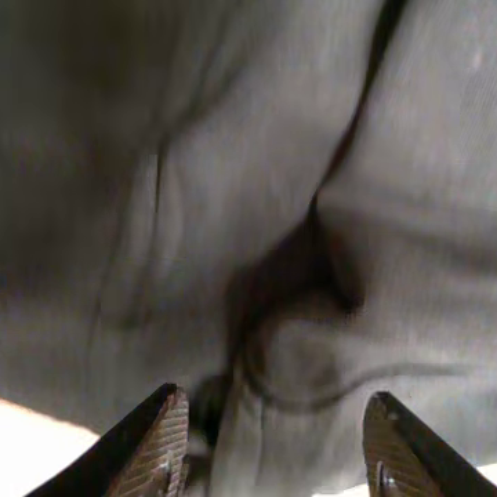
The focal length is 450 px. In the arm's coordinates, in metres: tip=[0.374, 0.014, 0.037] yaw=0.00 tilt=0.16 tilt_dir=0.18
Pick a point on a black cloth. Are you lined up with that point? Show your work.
Black cloth: pixel (291, 344)
Spot straight below the gripper: (254, 309)
Error right in the image: about 0.010 m
Error up in the image: about -0.009 m
Image right, in the arm's axes = (cos(yaw), sin(yaw)) = (cos(0.00), sin(0.00)) = (1.000, 0.000)
Image up, in the arm's axes = (-sin(yaw), cos(yaw)) = (0.000, 1.000)
Move = error right * image right + error up * image up = 0.010 * (1.000, 0.000) + (-0.009) * (0.000, 1.000) = (0.010, -0.009) m
Target = tip + move = (0.374, 0.014) + (0.010, -0.009) = (0.384, 0.005) m
Distance to move = sqrt(0.010^2 + (-0.009)^2) = 0.013 m
Lined up (within 0.02 m)? 0.013 < 0.02, so yes
